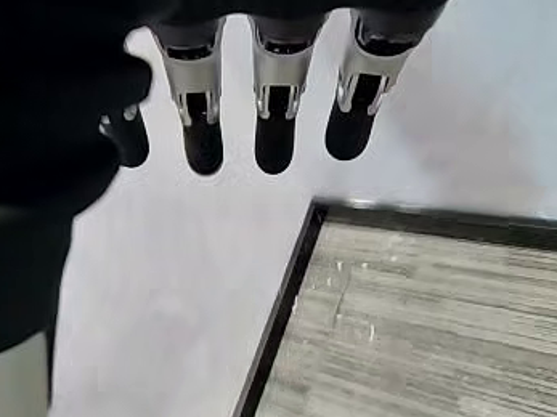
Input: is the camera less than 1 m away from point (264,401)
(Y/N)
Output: Y.
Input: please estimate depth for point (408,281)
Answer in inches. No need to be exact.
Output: 29 in.
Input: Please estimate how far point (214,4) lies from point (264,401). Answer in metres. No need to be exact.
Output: 0.70 m.
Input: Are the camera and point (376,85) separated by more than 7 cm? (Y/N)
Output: Y.
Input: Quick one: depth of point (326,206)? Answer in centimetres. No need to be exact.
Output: 70 cm.
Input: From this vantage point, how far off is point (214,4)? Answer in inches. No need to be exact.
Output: 3 in.
